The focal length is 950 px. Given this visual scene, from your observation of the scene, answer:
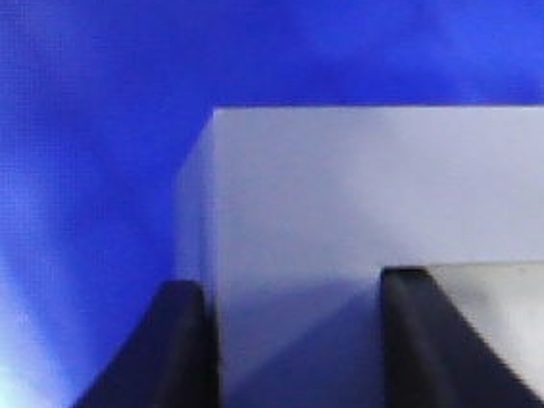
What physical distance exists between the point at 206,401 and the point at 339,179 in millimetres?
32

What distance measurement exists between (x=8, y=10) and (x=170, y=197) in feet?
0.217

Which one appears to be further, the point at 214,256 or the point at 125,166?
the point at 125,166

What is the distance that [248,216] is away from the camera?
11.5 cm

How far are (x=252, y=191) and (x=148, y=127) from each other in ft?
0.416

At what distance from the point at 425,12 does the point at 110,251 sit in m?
0.105

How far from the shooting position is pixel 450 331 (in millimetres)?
102

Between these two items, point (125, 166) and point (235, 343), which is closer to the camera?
point (235, 343)

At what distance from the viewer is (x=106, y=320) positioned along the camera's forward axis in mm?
224

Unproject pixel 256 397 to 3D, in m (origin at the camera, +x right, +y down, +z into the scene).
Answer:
(-0.002, 0.022, 0.113)

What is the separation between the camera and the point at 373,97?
244mm

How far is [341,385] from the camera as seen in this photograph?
115mm

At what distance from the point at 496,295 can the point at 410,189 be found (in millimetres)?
24

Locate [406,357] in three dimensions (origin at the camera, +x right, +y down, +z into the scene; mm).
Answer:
(15, 17, 106)

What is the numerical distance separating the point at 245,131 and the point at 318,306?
2.3 cm

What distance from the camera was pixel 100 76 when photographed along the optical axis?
24.1 cm

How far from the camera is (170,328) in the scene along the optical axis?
0.339ft

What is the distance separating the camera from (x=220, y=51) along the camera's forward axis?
245 mm

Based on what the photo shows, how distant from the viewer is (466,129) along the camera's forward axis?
120mm

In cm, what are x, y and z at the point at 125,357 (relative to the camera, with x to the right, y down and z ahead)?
(-1.5, 1.5, 9.7)

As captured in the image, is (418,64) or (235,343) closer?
(235,343)
